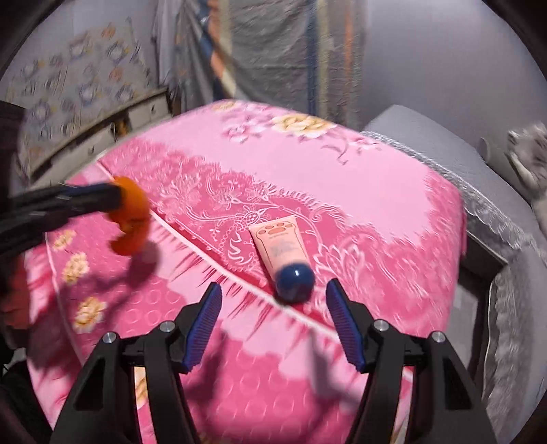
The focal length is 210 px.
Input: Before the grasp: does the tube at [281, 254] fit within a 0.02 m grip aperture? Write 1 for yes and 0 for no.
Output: 0
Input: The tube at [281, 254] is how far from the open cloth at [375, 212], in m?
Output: 0.139 m
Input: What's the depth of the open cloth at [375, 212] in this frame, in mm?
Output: 233 mm
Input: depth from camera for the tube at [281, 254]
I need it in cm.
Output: 17.4 cm
